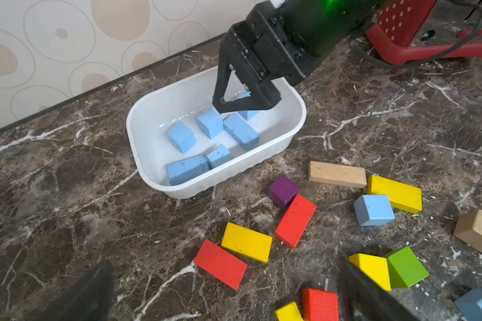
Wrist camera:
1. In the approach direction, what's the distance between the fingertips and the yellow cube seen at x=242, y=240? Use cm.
14.0 cm.
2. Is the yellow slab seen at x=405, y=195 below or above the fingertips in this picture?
Above.
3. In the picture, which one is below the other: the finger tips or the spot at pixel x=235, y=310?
The spot at pixel x=235, y=310.
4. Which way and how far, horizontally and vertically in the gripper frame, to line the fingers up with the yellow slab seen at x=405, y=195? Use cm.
23.8 cm right, 10.1 cm down.
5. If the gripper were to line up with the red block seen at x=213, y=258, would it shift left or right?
Left.
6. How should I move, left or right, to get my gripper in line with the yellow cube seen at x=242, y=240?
Right.
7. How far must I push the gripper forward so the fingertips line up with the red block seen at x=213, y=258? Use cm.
12.4 cm.
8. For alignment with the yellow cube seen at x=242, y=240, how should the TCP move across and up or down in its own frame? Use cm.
2.1 cm right, 14.0 cm down.
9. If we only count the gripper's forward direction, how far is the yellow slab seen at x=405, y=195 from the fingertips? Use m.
0.174 m.
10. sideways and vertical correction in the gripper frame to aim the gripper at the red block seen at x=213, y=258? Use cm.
1.5 cm left, 15.2 cm down.
